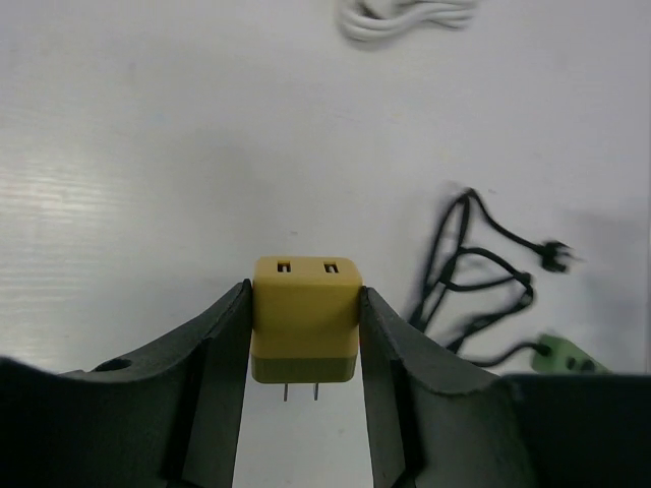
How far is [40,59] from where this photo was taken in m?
0.245

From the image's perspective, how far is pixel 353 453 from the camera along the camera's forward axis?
35.4 centimetres

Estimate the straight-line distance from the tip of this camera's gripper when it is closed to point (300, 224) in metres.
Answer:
0.184

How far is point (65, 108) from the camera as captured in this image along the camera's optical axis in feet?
0.824

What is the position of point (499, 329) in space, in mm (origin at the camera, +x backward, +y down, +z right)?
(-446, 94, 198)

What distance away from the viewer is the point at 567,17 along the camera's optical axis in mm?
508

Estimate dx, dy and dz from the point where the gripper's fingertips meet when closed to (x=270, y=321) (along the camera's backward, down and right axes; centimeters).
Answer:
(0.8, 0.9, -1.3)

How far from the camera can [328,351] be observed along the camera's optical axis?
0.149m

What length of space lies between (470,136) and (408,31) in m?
0.125

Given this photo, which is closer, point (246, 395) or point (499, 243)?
point (246, 395)

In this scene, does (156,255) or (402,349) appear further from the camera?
(156,255)

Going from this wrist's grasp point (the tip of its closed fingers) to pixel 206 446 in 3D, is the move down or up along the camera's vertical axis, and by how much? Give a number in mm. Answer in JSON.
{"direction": "down", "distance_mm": 27}

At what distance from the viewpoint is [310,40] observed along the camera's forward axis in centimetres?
33.3

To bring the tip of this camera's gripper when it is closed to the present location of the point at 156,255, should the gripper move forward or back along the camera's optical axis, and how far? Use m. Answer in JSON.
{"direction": "forward", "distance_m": 0.128}

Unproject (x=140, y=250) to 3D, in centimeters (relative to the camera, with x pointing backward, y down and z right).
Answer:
(-27.2, 0.3, -12.6)

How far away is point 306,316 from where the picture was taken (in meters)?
0.142

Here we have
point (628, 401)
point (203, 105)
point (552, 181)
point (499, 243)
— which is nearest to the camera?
point (628, 401)

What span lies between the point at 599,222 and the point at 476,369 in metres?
0.590

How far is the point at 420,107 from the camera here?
1.283 feet

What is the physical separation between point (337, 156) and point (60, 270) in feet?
0.733

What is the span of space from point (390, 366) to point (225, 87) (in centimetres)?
27.5

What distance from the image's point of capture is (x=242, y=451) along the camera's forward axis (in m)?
0.306

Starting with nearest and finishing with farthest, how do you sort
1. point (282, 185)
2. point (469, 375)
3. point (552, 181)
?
1. point (469, 375)
2. point (282, 185)
3. point (552, 181)

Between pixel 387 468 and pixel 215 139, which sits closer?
pixel 387 468

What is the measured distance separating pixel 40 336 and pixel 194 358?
0.735 feet

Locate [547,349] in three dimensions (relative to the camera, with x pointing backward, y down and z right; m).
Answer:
(-0.461, 0.120, 0.261)

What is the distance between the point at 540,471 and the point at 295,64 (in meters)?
0.341
